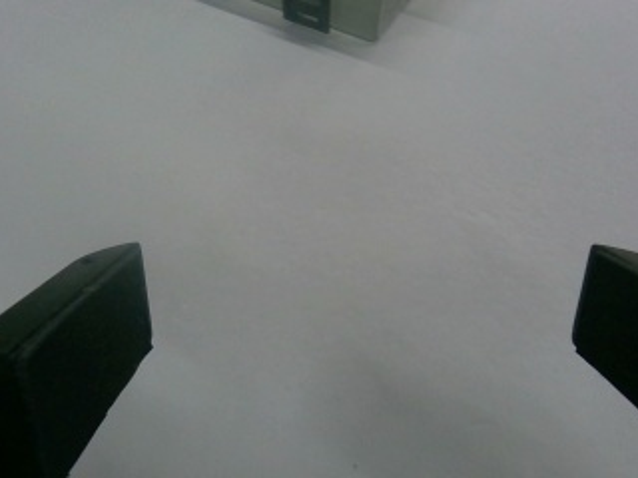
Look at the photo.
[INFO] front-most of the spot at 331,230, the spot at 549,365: spot at 549,365
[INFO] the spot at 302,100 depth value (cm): 21.1
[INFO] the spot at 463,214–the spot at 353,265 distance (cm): 5.2
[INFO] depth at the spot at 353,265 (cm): 16.8
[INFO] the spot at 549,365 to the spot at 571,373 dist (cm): 0.7
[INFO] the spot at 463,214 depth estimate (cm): 17.9
